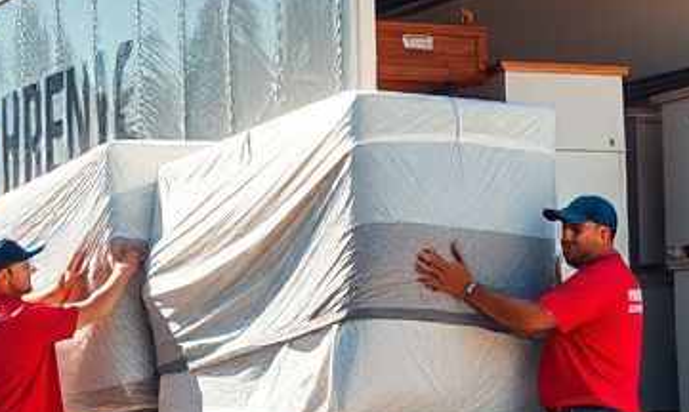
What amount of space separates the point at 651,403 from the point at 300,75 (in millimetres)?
2620

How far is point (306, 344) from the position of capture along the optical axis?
7892 millimetres

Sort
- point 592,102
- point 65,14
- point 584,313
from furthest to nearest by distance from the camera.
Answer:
point 65,14
point 592,102
point 584,313

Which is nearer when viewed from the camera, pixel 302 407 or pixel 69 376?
pixel 302 407

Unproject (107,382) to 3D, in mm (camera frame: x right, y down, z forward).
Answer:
(-1158, 865, 9375)

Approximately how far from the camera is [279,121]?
8534 millimetres

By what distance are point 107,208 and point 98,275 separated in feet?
1.09

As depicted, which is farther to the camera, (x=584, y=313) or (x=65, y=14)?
(x=65, y=14)

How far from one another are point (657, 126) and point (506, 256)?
94.9 inches

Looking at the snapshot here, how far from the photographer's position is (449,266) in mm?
7694

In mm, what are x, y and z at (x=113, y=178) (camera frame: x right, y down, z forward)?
(-1125, -135, 9339)

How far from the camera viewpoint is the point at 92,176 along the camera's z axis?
31.1 feet

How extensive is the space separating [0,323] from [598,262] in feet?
9.92

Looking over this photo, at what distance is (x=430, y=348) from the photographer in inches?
300

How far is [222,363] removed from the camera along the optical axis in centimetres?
857

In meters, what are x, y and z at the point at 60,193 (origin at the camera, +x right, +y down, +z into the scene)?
(-1.46, -0.06, 9.86)

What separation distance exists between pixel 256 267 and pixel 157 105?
216cm

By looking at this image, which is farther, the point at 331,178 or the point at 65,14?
the point at 65,14

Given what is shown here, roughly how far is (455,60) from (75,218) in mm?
2080

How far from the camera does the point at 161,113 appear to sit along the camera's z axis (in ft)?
33.5

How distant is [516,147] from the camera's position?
8.05 m

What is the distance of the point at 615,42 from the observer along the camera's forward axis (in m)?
10.8

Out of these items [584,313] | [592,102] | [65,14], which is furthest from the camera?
[65,14]
